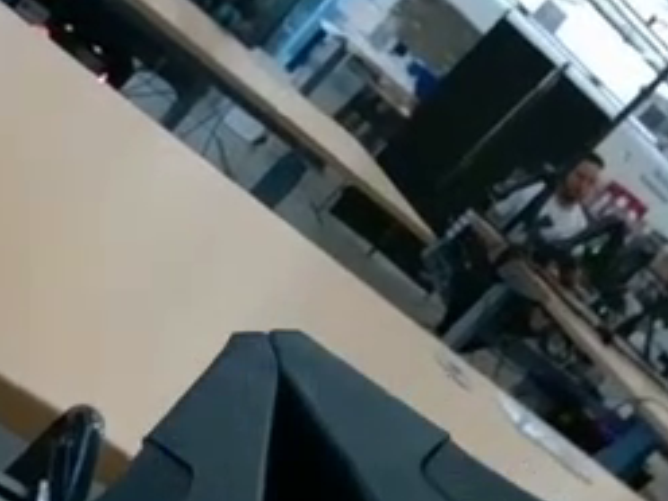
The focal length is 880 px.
### How far away from the viewer does the surface at <399, 383> sit?
98.6cm

### Where along the depth axis is the surface at <311, 146>, counting from the camera?
220.9cm

### Can you tell if the surface at <545, 273> is closer to the camera than the surface at <6, 184>?
no

### How far are the surface at <214, 413> and the surface at <136, 154> from each other?
88.9cm

### Which is closer to where the photo was taken from, the surface at <136, 154> or the surface at <214, 413>?
the surface at <214, 413>

